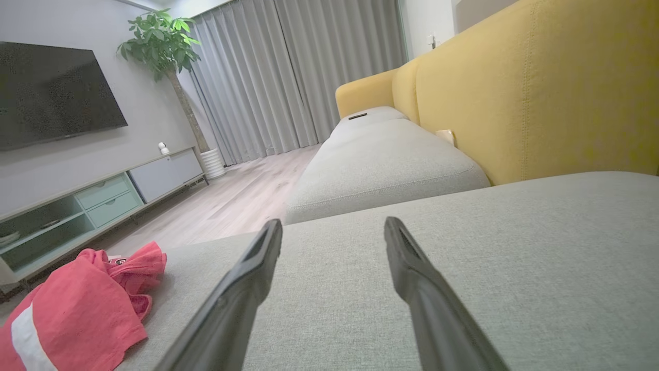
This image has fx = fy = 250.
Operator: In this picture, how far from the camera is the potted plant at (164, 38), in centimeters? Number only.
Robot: 269.9
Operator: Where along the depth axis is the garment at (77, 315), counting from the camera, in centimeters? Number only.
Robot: 27.9
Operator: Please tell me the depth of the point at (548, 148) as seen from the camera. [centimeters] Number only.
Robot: 50.5
